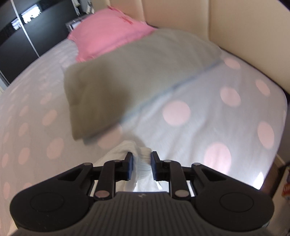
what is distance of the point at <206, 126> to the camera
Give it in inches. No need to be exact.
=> I'd say 11 in.
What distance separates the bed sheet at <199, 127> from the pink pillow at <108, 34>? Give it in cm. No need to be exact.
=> About 57 cm.
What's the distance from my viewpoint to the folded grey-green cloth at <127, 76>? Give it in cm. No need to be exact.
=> Around 32 cm.
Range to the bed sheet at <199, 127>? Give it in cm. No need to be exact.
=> Maybe 29 cm.
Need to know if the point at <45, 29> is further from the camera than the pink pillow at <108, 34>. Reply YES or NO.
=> YES
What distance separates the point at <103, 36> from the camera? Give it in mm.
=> I'd estimate 536 mm.
